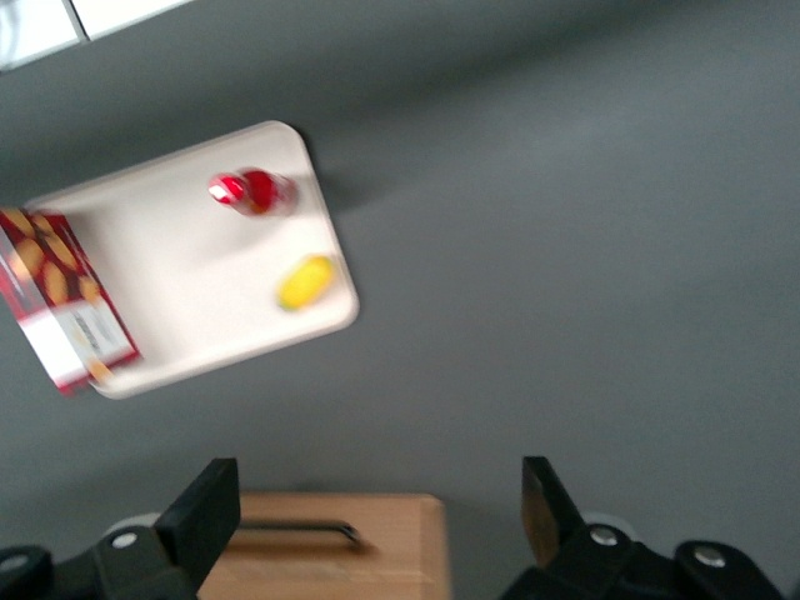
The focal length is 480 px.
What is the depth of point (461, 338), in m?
0.633
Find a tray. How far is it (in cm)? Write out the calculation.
Pixel: (188, 270)
Endpoints: (108, 291), (329, 216)
Apparent size = sqrt((329 - 108)**2 + (291 - 216)**2) = 233 px
True size ~ 30.2 cm
Depth = focal length * true size / apparent size = 480 * 30.2 / 233 = 62.2 cm
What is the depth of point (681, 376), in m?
0.647
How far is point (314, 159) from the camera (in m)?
0.593
